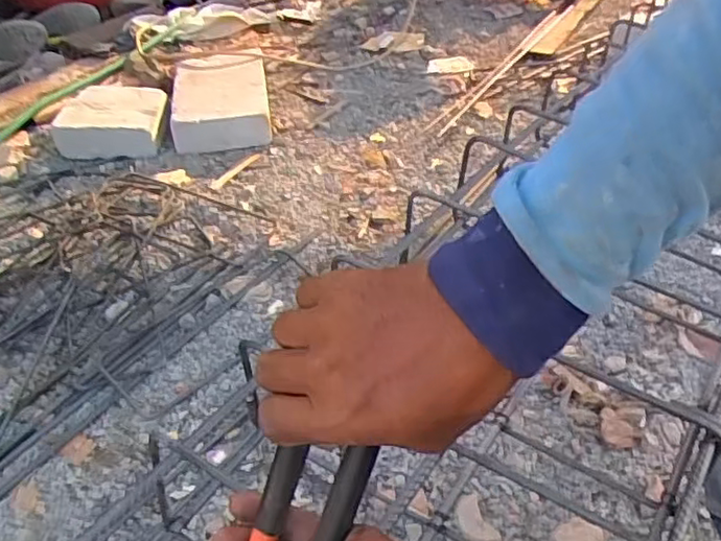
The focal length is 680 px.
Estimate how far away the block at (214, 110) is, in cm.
150.8
